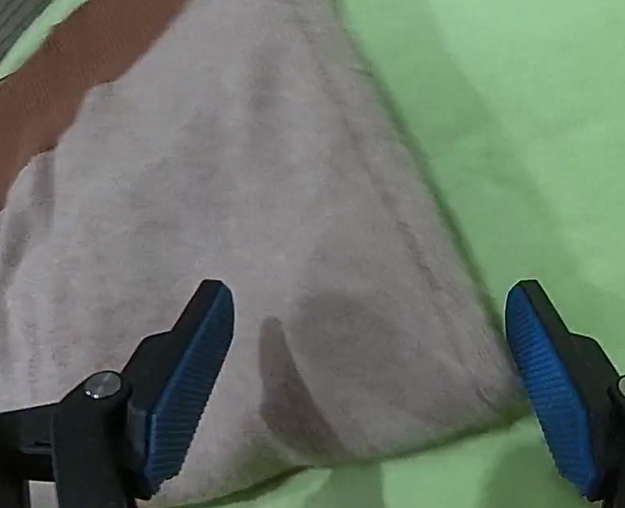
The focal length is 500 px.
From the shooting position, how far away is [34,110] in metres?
0.275

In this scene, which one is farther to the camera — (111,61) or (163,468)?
(111,61)

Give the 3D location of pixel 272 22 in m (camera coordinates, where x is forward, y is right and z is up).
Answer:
(0.182, -0.018, 0.091)

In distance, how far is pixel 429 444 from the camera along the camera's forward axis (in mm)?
137

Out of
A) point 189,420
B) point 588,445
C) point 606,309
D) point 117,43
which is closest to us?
point 588,445

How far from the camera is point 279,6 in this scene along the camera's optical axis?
181 mm

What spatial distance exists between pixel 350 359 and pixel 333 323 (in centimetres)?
1.2

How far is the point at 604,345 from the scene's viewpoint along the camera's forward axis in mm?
115

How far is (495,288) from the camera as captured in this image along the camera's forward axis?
0.138m

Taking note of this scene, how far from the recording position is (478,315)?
0.127 meters

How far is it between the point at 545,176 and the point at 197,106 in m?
0.137

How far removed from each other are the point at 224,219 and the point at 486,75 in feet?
0.340

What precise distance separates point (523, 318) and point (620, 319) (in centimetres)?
3.5

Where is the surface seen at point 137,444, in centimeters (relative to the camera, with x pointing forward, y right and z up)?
(7.5, -2.9, -3.3)

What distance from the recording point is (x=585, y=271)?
12.2 cm

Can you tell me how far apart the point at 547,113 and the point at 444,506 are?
12.3cm

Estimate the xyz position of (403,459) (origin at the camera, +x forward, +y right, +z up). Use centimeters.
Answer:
(14.2, 2.6, -6.4)

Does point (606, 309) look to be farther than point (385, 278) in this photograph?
No

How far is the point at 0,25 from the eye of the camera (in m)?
0.318

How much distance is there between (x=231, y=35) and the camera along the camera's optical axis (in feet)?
0.633

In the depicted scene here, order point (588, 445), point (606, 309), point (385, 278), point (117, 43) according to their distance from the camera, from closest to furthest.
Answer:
1. point (588, 445)
2. point (606, 309)
3. point (385, 278)
4. point (117, 43)

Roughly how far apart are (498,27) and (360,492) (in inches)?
6.37
